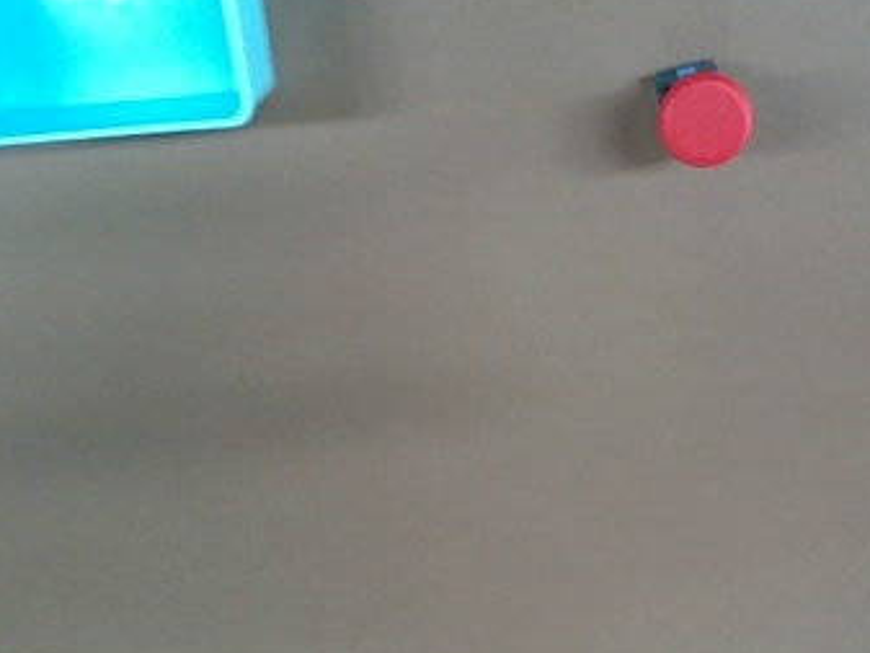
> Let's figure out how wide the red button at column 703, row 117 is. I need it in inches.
Approximately 1.5 in.
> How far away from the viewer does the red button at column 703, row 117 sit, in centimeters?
About 41.1 cm from the camera.
